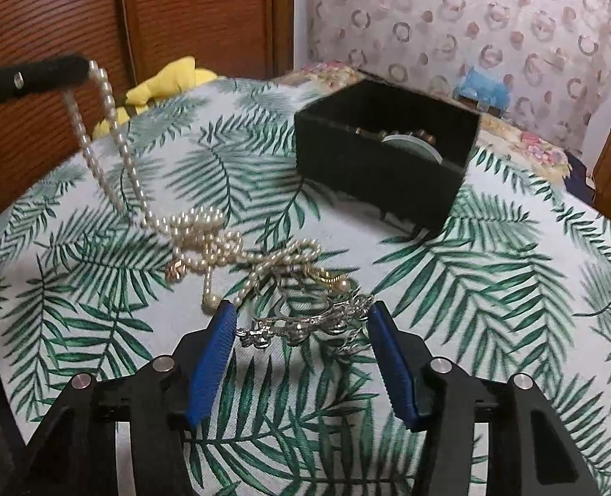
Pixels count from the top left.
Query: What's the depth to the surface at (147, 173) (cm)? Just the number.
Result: 25
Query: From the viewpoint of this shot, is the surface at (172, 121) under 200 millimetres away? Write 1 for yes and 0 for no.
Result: 0
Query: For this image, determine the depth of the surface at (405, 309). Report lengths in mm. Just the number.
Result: 161
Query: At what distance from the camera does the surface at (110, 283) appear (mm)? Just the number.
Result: 170
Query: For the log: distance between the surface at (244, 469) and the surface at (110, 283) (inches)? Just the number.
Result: 6
